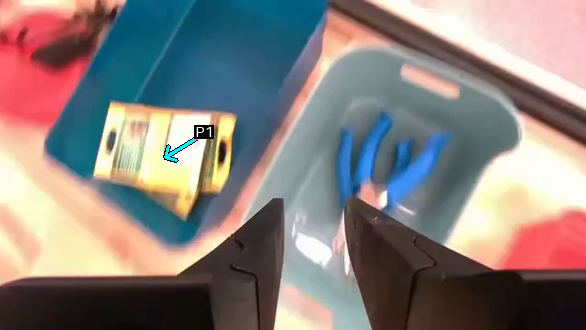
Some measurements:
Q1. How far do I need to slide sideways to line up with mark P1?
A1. 0.14 m left

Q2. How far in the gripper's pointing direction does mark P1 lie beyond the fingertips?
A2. 0.18 m

